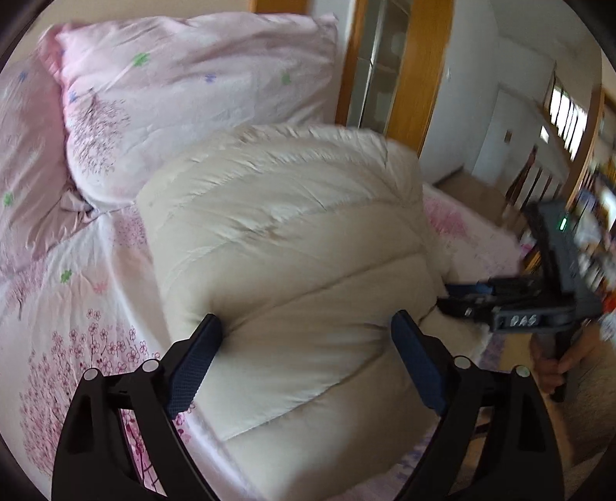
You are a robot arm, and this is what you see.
excess range of the point at [476, 116] relative to the point at [382, 53]	1.0 m
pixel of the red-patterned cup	not in the image
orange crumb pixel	not in the image
the pillows near [184, 95] compared to the point at [474, 195], nearer	the pillows near [184, 95]
